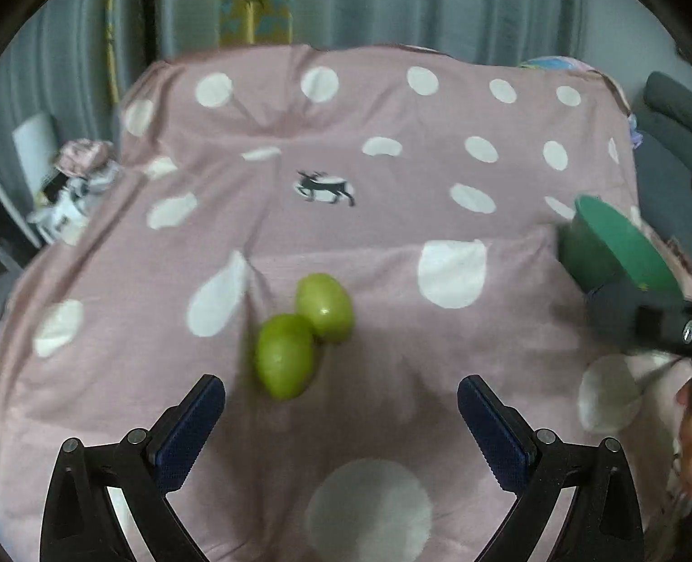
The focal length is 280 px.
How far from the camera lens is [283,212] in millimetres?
260

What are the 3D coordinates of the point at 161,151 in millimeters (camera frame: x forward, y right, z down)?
(367, -315, -228)

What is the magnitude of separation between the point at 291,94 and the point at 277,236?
32.6cm

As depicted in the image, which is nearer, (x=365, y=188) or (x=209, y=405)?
(x=209, y=405)

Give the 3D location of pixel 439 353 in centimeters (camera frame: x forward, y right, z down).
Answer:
(17.6, 6.3, 4.8)

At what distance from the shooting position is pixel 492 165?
41.7 cm

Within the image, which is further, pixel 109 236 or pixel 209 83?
pixel 209 83

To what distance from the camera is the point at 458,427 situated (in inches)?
5.48

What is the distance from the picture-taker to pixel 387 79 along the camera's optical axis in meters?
0.409

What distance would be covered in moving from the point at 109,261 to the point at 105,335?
0.328ft

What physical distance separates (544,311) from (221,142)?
50.9cm

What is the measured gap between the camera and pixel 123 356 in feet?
0.490

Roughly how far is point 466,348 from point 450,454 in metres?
0.077

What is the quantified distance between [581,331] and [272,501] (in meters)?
0.248

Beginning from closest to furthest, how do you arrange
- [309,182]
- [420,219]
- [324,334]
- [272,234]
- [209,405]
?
1. [209,405]
2. [324,334]
3. [272,234]
4. [420,219]
5. [309,182]

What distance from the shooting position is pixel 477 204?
1.056ft

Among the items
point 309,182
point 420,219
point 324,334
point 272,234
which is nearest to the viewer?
point 324,334

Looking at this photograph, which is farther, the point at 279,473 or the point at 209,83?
the point at 209,83

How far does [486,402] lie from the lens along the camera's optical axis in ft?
0.269

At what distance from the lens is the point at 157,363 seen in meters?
0.151

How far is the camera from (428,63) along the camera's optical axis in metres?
0.413

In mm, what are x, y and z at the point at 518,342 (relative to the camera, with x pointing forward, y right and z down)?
(179, 131, 45)

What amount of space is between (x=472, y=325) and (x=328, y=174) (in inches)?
9.97
